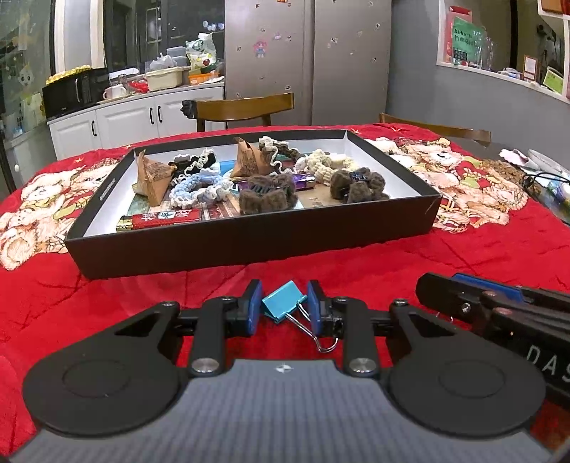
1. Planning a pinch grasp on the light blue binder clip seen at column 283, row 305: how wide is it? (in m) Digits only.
0.016
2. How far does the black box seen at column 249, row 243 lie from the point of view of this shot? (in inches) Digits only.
7.4
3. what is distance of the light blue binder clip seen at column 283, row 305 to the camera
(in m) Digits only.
0.146
